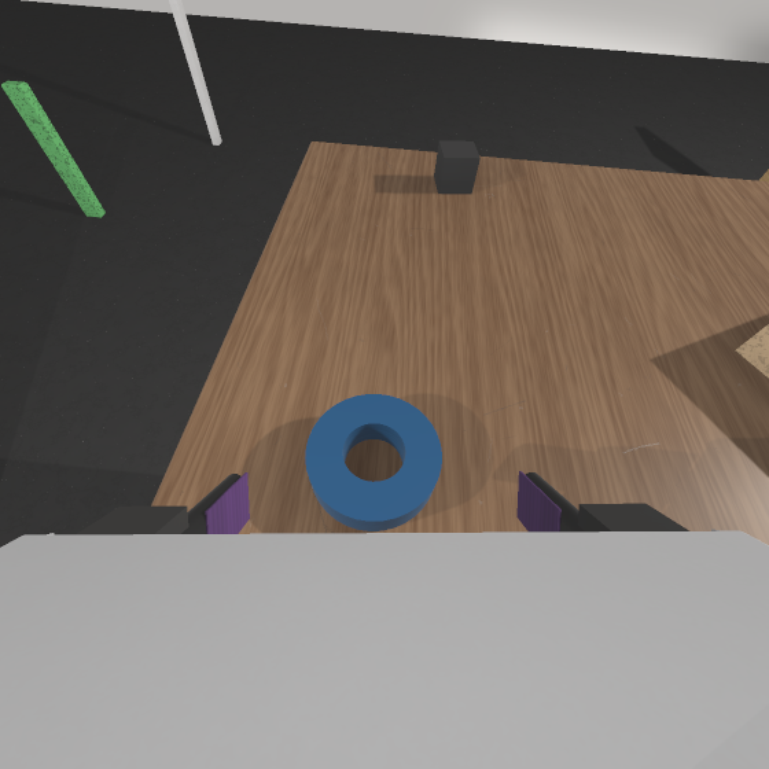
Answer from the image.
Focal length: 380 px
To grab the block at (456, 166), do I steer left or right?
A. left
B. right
B
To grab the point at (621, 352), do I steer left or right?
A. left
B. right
B
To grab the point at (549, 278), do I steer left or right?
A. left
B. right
B
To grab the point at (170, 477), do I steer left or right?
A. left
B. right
A
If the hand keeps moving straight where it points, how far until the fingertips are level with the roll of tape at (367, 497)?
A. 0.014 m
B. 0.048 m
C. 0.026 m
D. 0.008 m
B
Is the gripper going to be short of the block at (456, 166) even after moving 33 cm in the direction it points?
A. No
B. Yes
A
